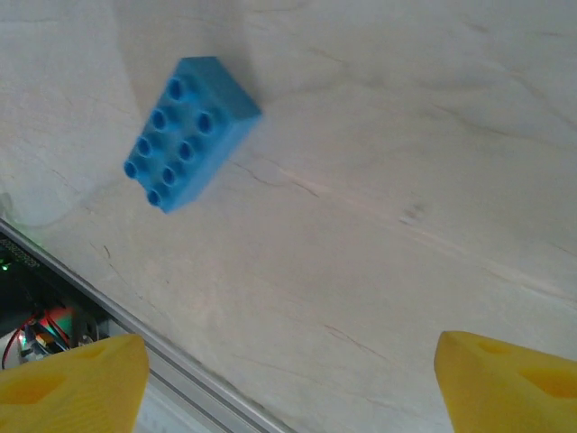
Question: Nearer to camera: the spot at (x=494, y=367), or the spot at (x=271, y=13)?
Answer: The spot at (x=494, y=367).

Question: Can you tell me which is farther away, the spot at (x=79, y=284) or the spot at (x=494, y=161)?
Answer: The spot at (x=79, y=284).

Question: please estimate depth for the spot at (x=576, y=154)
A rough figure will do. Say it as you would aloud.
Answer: Ninety-nine millimetres.

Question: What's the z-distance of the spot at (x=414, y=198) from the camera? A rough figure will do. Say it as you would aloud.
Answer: One hundred twenty-five millimetres.

